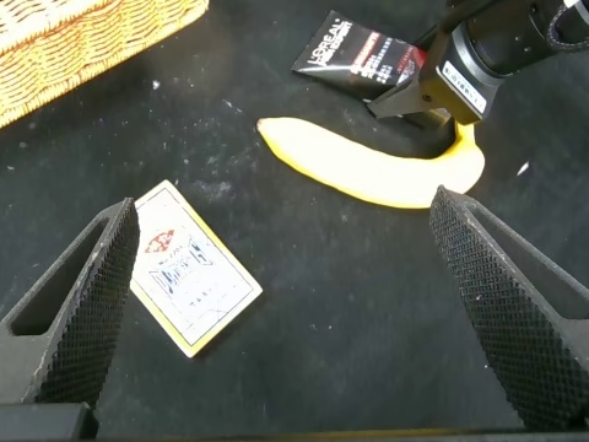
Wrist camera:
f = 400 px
The z-distance from the camera to the tube at pixel (352, 55) is 32cm.
Looking through the camera, pixel (448, 179) is about 31cm away.
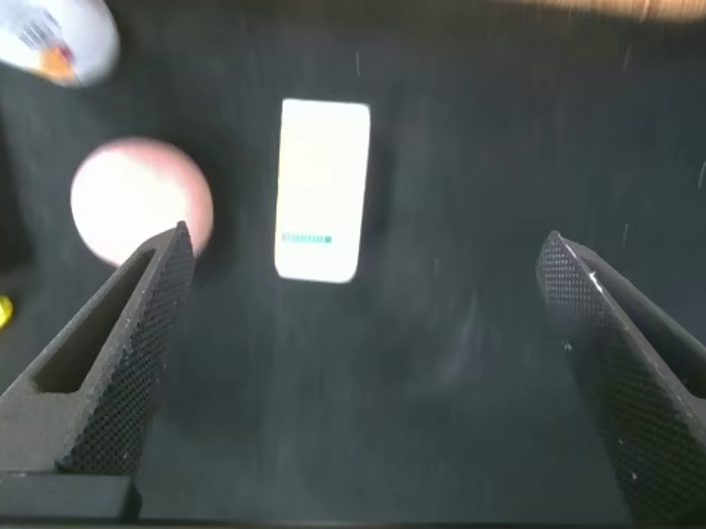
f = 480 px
The z-distance from the camera to pixel (297, 334) is 28cm.
Looking through the camera, the carton at pixel (322, 188) is about 23cm away.
